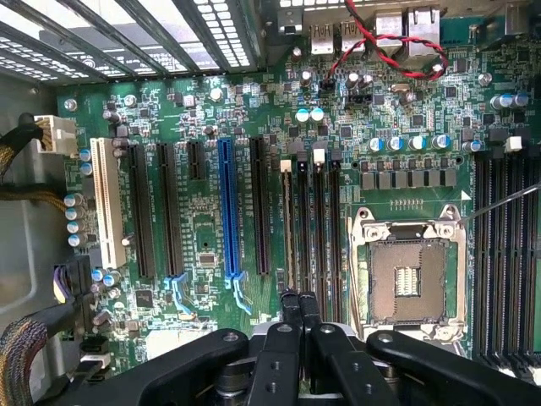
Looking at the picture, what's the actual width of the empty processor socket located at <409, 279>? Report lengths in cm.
about 4.8cm
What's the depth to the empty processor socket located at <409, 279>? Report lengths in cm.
about 22.2cm
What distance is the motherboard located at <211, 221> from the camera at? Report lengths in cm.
about 22.6cm
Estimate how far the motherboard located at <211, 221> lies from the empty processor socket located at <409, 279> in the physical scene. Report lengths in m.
about 0.139m
